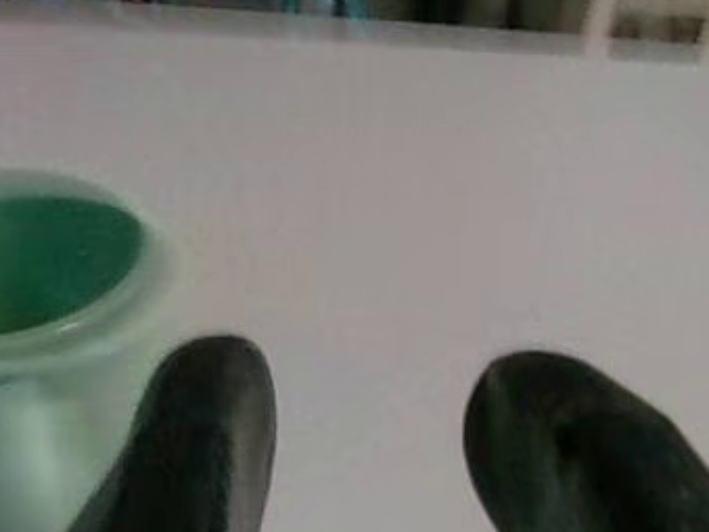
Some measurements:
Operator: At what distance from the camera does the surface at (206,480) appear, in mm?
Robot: 67mm
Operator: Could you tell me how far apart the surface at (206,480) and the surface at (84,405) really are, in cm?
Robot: 13.4cm
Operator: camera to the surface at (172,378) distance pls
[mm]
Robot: 83mm
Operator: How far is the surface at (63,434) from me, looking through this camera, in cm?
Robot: 18.8cm
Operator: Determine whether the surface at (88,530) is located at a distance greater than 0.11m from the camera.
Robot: no
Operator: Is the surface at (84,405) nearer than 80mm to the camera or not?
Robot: no
